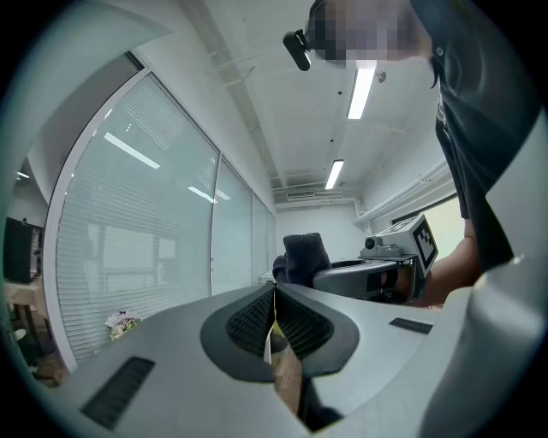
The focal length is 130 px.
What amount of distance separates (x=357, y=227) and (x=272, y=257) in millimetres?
2672

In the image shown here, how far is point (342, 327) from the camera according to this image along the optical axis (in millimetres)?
42

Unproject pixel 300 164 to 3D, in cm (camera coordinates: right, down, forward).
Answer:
(62.3, -134.0, 295.5)

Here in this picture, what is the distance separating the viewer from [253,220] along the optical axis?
2.110m

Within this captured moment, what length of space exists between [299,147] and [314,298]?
291.4 centimetres

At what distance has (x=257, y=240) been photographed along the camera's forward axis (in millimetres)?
2196

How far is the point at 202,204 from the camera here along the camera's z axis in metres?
1.012

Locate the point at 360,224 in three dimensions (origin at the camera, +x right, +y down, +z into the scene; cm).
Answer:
(260.6, 14.0, 352.3)

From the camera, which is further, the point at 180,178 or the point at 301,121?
the point at 301,121

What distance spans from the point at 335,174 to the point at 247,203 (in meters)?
1.862

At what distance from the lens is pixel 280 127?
6.685 ft

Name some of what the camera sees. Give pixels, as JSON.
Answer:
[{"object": "cloth", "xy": [306, 254]}]

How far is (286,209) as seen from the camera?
385.5 centimetres

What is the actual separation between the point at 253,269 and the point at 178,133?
1898mm

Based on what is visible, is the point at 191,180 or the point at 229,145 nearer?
the point at 191,180

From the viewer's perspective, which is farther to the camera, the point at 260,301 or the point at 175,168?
the point at 175,168

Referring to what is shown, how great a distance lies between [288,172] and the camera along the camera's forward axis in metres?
3.208

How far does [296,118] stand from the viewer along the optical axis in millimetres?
1864
